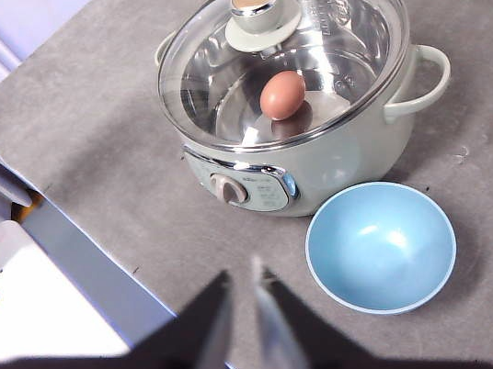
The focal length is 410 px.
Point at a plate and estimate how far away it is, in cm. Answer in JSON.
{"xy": [380, 246], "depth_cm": 39.4}
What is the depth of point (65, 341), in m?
0.45
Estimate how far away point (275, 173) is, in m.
0.36
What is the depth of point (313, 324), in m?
0.09
